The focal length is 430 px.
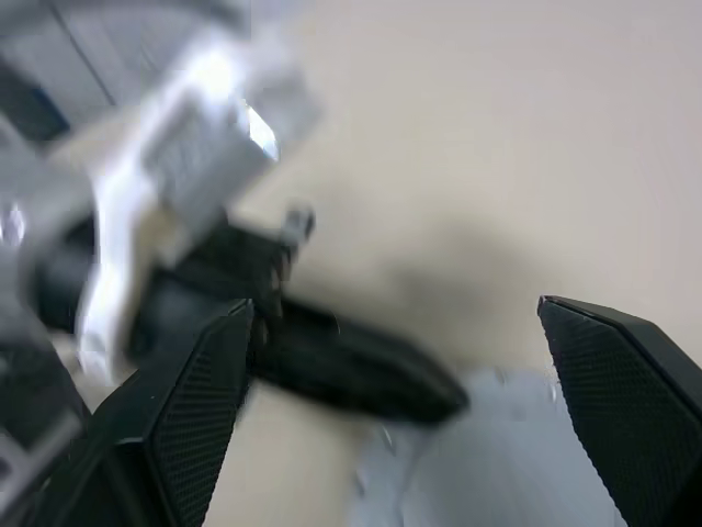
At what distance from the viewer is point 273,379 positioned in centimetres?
13.7

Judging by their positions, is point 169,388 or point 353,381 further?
point 353,381

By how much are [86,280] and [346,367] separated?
83mm

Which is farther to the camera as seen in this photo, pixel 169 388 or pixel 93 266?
pixel 93 266

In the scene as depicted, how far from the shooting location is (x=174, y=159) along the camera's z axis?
113mm

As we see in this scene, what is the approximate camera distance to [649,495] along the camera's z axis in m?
0.065

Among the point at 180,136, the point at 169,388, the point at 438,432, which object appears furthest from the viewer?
the point at 438,432

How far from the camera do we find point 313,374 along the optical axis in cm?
13.7

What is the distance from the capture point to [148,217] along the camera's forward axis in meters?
0.119

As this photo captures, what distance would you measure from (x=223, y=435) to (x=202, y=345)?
0.018 metres

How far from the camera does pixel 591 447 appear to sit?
0.259 ft

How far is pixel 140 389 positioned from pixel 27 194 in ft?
0.367

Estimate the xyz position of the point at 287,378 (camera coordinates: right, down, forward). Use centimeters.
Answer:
(-1.8, 3.6, 13.6)

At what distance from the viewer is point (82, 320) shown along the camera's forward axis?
0.129m

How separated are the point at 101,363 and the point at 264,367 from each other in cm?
4.8

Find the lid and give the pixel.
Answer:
(494,460)

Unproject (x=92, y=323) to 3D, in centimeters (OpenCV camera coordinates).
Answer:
(-7.4, 1.8, 12.5)

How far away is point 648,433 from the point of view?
0.214 ft
